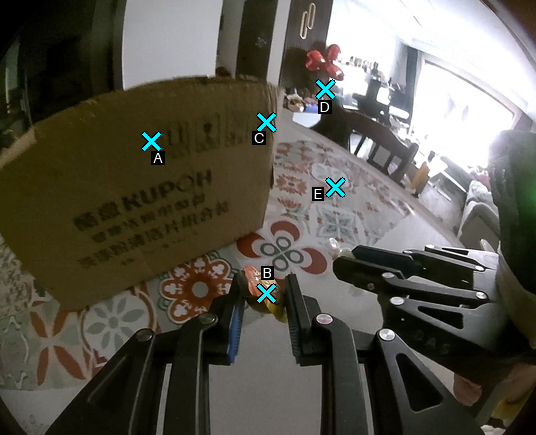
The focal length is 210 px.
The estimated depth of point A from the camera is 9.8 centimeters.
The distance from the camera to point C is 14.0 centimeters.
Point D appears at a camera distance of 235.8 centimeters.
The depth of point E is 32.6 centimeters.
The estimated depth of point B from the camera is 9.8 centimeters.
